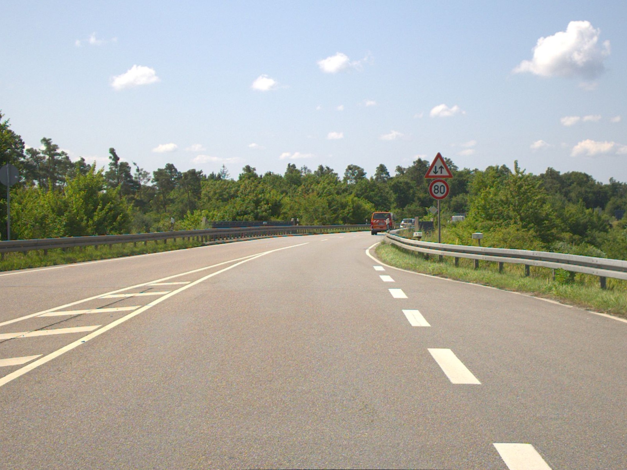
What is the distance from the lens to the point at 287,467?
7.98 meters

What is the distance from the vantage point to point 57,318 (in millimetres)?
18750

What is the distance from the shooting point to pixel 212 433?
920cm

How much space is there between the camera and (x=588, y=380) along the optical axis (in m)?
12.3

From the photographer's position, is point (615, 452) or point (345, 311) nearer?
point (615, 452)

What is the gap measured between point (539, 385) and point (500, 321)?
271 inches

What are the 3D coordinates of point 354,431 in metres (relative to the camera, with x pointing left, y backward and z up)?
(-0.28, -9.28, -1.35)

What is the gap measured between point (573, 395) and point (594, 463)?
121 inches

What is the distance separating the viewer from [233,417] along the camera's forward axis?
9.93m

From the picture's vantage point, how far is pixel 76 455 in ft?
27.6

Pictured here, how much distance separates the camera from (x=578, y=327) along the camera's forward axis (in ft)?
59.3

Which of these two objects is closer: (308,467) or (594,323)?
(308,467)

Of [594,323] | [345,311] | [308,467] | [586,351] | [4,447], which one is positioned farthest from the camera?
[345,311]

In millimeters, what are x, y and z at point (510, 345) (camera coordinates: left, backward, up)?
(-2273, -15494, -1270)

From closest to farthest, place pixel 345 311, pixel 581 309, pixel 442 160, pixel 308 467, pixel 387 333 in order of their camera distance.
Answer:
pixel 308 467 < pixel 387 333 < pixel 345 311 < pixel 581 309 < pixel 442 160

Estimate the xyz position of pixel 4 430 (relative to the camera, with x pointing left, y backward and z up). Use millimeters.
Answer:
(2141, -9332, -1344)

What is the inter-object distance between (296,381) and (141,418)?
7.97 ft

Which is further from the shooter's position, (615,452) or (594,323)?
(594,323)

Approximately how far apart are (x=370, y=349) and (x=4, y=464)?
23.5 ft

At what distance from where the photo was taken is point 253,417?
9.95m

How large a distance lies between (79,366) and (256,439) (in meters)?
4.44

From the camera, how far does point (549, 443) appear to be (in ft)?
29.3

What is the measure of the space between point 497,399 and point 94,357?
477 centimetres
